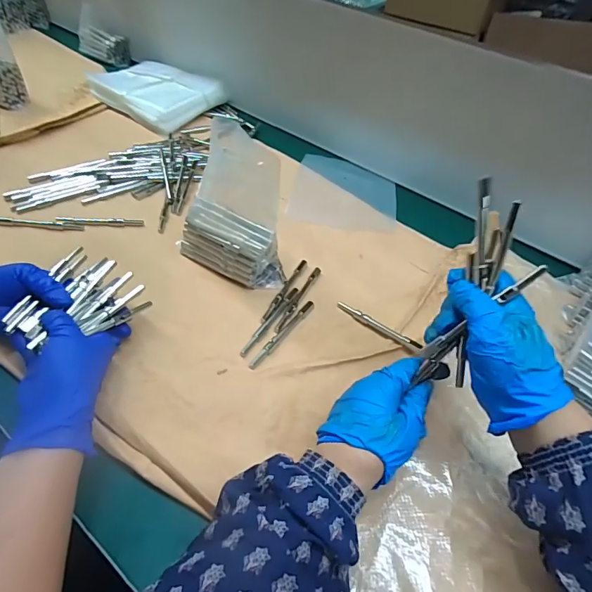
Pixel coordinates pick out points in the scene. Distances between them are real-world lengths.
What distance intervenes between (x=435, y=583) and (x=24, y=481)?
0.308m

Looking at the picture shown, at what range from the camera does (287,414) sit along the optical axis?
1.291 feet

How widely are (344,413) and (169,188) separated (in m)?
0.449

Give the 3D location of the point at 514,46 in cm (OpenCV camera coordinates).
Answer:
(95.4, -108.9, 177.2)

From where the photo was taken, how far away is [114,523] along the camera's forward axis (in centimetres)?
31.5

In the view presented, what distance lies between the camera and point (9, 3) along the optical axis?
981 mm

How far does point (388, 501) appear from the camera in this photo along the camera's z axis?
0.345 m

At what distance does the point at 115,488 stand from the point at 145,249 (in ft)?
1.001

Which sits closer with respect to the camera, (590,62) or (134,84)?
(134,84)

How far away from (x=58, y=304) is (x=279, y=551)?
303 millimetres

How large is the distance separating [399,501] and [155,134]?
28.15 inches

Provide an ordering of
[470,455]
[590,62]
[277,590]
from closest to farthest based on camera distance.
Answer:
[277,590]
[470,455]
[590,62]

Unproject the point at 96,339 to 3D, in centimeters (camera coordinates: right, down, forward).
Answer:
(-18.4, 4.1, 37.4)

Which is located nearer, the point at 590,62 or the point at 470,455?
the point at 470,455

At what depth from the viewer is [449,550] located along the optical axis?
31.9 cm

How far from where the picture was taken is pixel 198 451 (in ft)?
1.168

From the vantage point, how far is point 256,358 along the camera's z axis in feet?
1.433

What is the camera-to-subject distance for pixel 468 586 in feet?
0.998

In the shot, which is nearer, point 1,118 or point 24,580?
point 24,580

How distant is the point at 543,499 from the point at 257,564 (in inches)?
7.46

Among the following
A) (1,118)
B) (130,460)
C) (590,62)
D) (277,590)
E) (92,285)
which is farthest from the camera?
(590,62)

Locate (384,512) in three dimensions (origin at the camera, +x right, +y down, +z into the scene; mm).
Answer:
(74, 181, 339)

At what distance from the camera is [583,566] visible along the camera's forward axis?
25.1 centimetres
